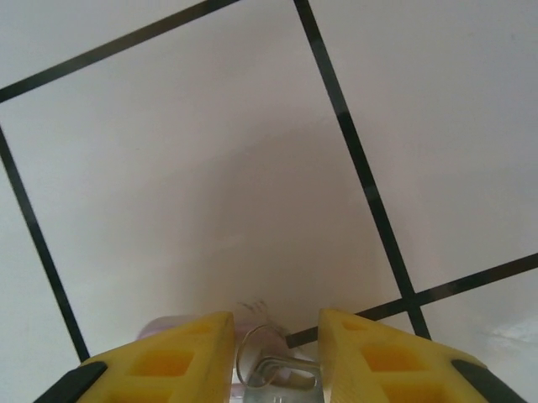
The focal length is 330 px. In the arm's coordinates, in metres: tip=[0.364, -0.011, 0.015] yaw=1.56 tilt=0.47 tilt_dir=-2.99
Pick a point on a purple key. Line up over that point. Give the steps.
Purple key: at (271, 368)
Going straight down, the gripper lands at: (277, 320)
Offset right in the image ≈ -0.002 m
Offset up in the image ≈ -0.012 m
Image right, in the arm's axes = (cos(yaw), sin(yaw)) = (cos(1.56), sin(1.56)) = (0.011, 1.000)
Image up, in the arm's axes = (-sin(yaw), cos(yaw)) = (-1.000, 0.011)
Move = offset right × image right + offset up × image up = -0.002 × (0.011, 1.000) + (-0.012) × (-1.000, 0.011) = (0.012, -0.002) m
Target = tip + move = (0.364, -0.011) + (0.012, -0.002) = (0.376, -0.013) m
Distance to move = √(0.012² + (-0.002)²) = 0.012 m
Lined up before the move (within 0.02 m)? 0.012 < 0.02, so yes
